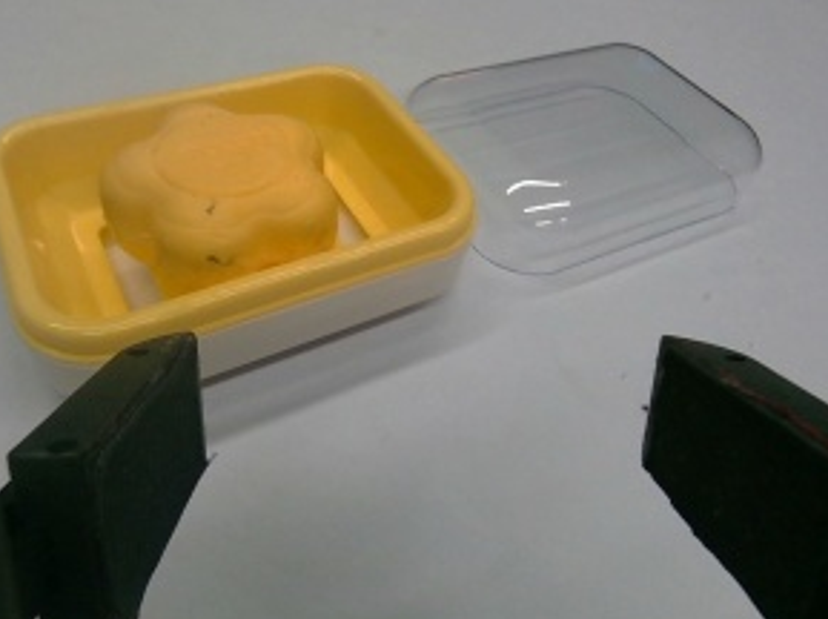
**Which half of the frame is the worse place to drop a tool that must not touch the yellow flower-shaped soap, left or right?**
left

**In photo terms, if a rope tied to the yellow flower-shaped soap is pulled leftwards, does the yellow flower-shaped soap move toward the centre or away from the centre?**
away from the centre

